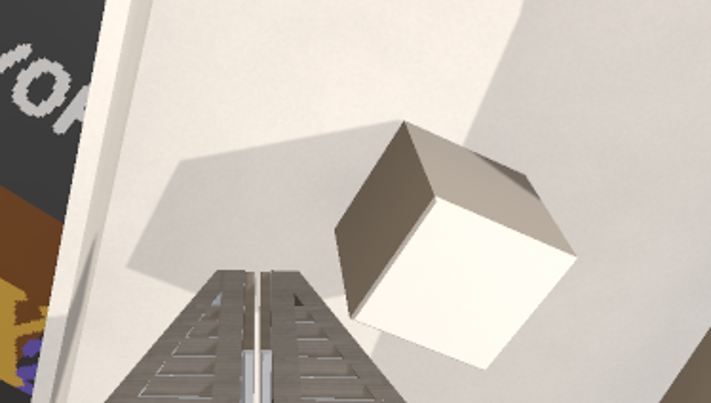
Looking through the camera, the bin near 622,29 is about 13.4 cm away.
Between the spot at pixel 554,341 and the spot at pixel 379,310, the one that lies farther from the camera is the spot at pixel 554,341.
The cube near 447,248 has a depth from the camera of 12.2 cm.
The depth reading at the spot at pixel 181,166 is 13.8 cm.
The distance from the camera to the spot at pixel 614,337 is 17.3 cm.
